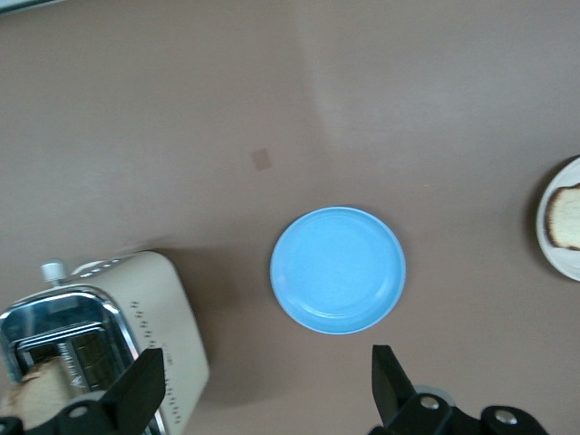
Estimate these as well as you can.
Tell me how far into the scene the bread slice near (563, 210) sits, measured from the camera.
~49.9 cm.
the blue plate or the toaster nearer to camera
The toaster.
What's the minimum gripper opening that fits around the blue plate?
~20.1 cm.
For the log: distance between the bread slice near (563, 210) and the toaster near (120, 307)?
~60.1 cm.
